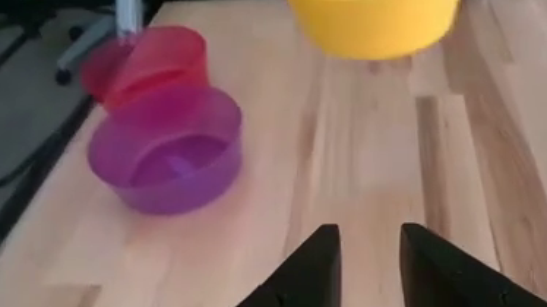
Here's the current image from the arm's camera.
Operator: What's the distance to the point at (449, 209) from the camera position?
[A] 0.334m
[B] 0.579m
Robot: A
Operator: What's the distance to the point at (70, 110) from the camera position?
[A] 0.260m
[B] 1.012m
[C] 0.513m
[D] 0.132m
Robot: C
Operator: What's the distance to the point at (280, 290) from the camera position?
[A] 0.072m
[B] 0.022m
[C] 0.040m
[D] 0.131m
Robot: A
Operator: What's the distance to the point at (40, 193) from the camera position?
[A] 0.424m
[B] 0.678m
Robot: A
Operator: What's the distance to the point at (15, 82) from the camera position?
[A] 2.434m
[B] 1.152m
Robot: A
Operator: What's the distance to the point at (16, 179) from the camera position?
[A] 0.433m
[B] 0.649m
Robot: A
